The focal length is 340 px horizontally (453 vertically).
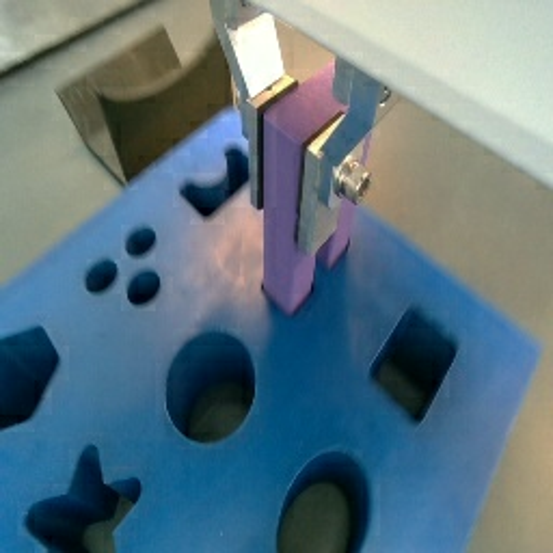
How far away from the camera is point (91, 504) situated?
15.4 centimetres

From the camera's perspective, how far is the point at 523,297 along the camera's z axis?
23.7cm

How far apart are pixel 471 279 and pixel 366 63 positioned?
21.5cm

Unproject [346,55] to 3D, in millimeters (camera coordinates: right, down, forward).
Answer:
(17, -38, 76)

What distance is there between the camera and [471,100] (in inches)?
2.46

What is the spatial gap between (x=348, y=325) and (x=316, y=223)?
59 millimetres

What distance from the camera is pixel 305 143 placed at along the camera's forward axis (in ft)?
0.377

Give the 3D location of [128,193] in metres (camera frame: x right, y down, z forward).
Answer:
(-0.091, -0.041, 0.217)

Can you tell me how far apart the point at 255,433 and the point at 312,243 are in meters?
0.067

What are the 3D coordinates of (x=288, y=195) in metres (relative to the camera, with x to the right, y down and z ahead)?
(0.007, -0.024, 0.129)

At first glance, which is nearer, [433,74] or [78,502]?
[433,74]

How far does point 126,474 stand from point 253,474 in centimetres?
5.4

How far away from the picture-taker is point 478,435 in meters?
0.147

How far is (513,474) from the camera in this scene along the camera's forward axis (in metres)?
0.185

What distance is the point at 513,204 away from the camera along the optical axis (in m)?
0.277

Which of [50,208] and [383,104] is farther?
[50,208]

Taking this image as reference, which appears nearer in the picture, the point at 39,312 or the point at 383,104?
the point at 383,104

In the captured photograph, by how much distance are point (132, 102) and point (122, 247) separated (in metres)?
0.099

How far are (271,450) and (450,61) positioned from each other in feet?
0.405

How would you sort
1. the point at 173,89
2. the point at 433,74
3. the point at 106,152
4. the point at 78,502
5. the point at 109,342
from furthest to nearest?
the point at 106,152, the point at 173,89, the point at 109,342, the point at 78,502, the point at 433,74

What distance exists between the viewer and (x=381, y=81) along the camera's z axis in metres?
0.073

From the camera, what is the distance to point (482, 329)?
0.170 meters

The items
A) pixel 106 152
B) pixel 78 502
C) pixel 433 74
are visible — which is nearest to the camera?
pixel 433 74
